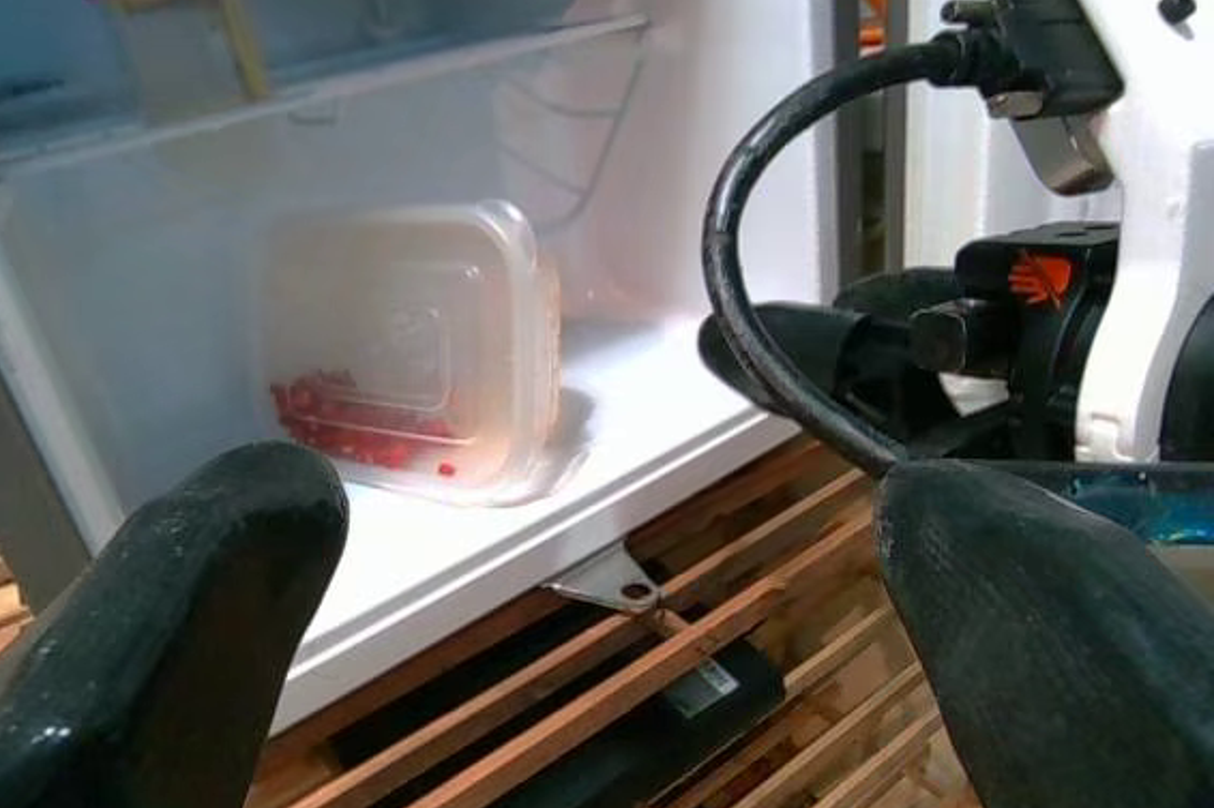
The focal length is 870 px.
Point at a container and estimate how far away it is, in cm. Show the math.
Position in the image: (410, 322)
Endpoints: (407, 208), (407, 489)
Apparent size = 489 - 208 = 281 px
True size ~ 13.3 cm
Distance from the camera = focal length * true size / apparent size = 870 * 13.3 / 281 = 41.2 cm
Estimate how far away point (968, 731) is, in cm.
8.3
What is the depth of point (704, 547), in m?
0.433
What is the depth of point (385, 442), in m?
0.431
